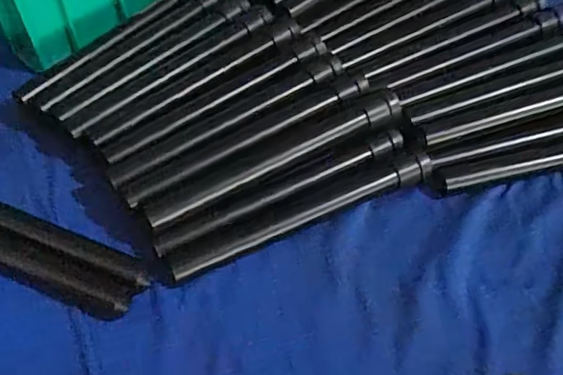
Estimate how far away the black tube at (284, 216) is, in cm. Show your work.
Edges: (169, 268), (430, 158)
Actual size ≈ 24.4 cm
Size in the image = √((430 - 169)² + (268 - 158)²) = 283 px
Focal length ≈ 550 px
Depth = focal length · actual size / size in the image = 550 · 24.4 / 283 = 47.4 cm
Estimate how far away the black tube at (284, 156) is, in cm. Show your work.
Edges: (147, 214), (398, 99)
Actual size ≈ 24.1 cm
Size in the image = √((398 - 147)² + (214 - 99)²) = 276 px
Depth = focal length · actual size / size in the image = 550 · 24.1 / 276 = 48.0 cm
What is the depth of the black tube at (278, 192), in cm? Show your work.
Edges: (154, 246), (400, 134)
Actual size ≈ 23.7 cm
Size in the image = √((400 - 154)² + (246 - 134)²) = 270 px
Depth = focal length · actual size / size in the image = 550 · 23.7 / 270 = 48.3 cm
